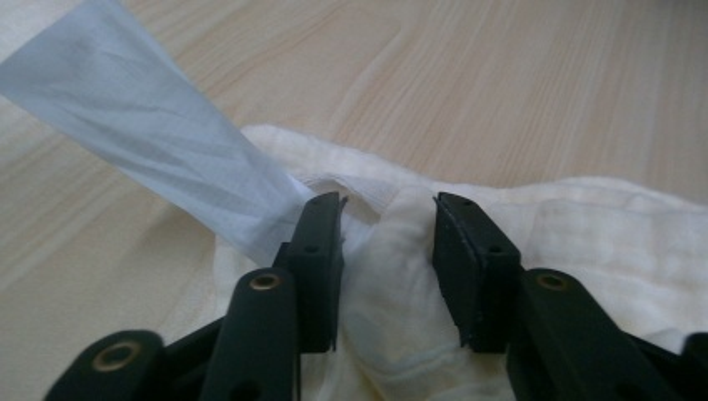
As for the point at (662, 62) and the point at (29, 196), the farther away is the point at (662, 62).
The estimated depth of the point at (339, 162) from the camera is 0.122 metres.
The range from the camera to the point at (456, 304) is 0.083 metres.
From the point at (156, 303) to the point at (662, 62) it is 0.267 metres.
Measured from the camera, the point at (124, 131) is 0.099 metres away.
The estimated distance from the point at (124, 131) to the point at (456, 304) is 0.098 metres.
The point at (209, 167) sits 0.098 metres from the camera.
